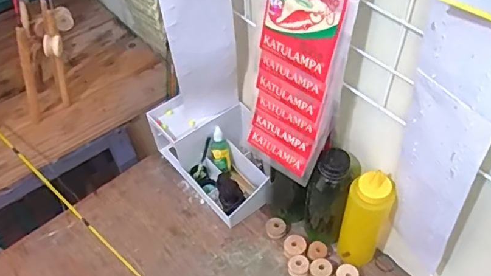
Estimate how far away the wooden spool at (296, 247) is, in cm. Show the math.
Opposite edges: (290, 234), (290, 258)
True span ≈ 3.8 cm
Span in the image = 258 - 234 = 24 px
Focal length ≈ 460 px
Depth = focal length × true span / span in the image = 460 × 3.8 / 24 = 72.8 cm
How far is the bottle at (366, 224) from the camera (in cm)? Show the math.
Opposite edges: (379, 170), (353, 265)
True span ≈ 14.2 cm
Span in the image = √((379 - 353)² + (265 - 170)²) = 98 px
Depth = focal length × true span / span in the image = 460 × 14.2 / 98 = 66.7 cm
